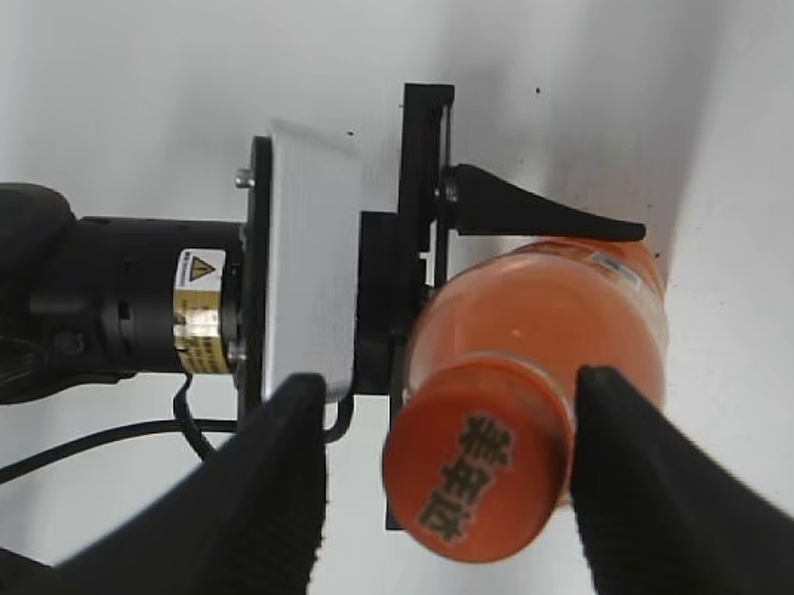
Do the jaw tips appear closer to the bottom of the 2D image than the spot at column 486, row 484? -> No.
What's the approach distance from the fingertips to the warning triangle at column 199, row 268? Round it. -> Approx. 12 cm.
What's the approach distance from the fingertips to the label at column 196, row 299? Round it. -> Approx. 11 cm.
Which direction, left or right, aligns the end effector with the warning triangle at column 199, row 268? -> My answer: left.
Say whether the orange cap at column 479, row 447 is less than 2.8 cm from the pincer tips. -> Yes
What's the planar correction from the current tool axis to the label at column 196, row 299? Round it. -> It's 8 cm left and 3 cm down.
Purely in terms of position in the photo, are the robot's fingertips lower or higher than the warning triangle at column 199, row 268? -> The robot's fingertips are lower in the photo.
